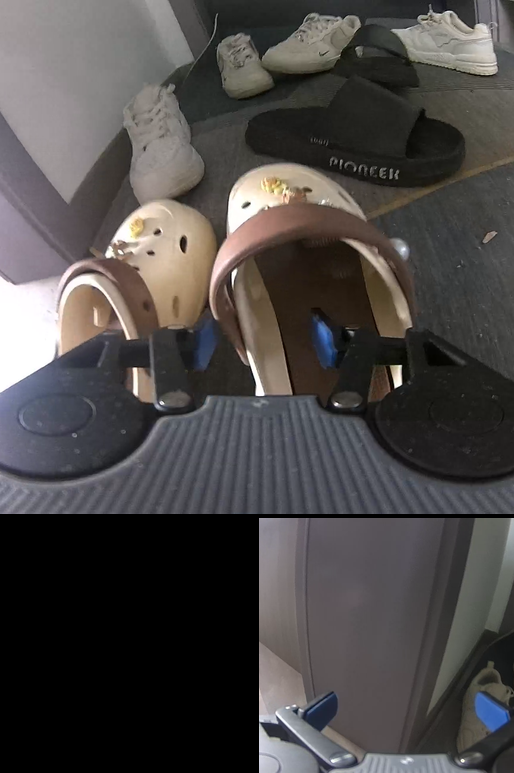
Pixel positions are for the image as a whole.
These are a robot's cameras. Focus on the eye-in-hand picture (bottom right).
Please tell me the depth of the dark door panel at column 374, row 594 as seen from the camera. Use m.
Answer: Its depth is about 0.255 m.
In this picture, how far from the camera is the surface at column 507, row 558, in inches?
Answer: About 28.5 in from the camera.
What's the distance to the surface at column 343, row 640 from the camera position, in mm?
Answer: It's about 319 mm away.
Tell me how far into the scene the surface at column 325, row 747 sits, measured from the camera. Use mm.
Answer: 71 mm, roughly.
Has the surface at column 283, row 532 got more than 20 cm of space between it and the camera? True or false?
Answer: True.
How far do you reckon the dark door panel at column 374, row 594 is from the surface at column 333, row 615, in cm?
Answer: About 8.5 cm apart.
